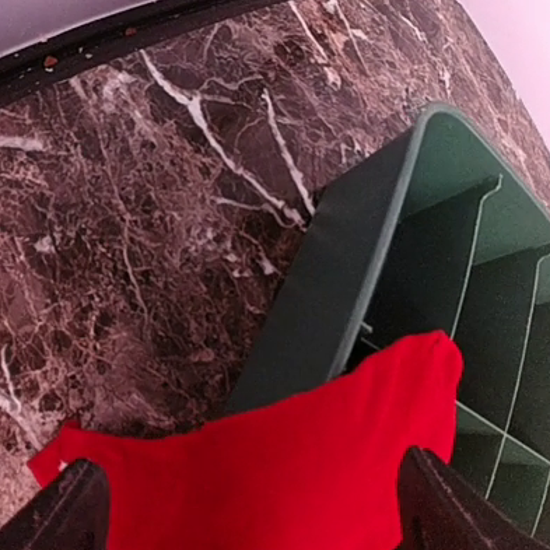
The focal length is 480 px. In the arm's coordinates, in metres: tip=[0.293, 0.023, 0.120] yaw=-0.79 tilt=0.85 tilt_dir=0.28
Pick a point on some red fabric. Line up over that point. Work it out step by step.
Red fabric: pixel (290, 479)
Going straight down, the gripper lands at: (172, 445)
Gap right in the image ≈ 0.025 m
Gap up in the image ≈ -0.008 m
Image right, in the arm's axes = (cos(yaw), sin(yaw)) = (cos(-0.79), sin(-0.79)) = (0.704, -0.710)
Image up, in the arm's axes = (-sin(yaw), cos(yaw)) = (0.710, 0.704)
Move = gap right × image right + gap up × image up = 0.025 × (0.704, -0.710) + (-0.008) × (0.710, 0.704) = (0.012, -0.023) m
Goal = tip + move = (0.293, 0.023) + (0.012, -0.023) = (0.305, 0.000) m
Length of the move = √(0.012² + (-0.023)²) = 0.026 m
Lined up before moving (within 0.02 m)? 0.026 ≥ 0.02, so no
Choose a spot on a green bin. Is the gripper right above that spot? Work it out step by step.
Green bin: pixel (427, 238)
Going straight down, the gripper lands at: (172, 445)
Gap right in the image ≈ 0.145 m
Gap up in the image ≈ 0.086 m
Image right, in the arm's axes = (cos(yaw), sin(yaw)) = (cos(-0.79), sin(-0.79)) = (0.704, -0.710)
Image up, in the arm's axes = (-sin(yaw), cos(yaw)) = (0.710, 0.704)
Move = gap right × image right + gap up × image up = 0.145 × (0.704, -0.710) + 0.086 × (0.710, 0.704) = (0.163, -0.042) m
Goal = tip + move = (0.293, 0.023) + (0.163, -0.042) = (0.456, -0.019) m
Length of the move = √(0.163² + (-0.042)²) = 0.168 m
Lined up (within 0.02 m)? 0.168 ≥ 0.02, so no
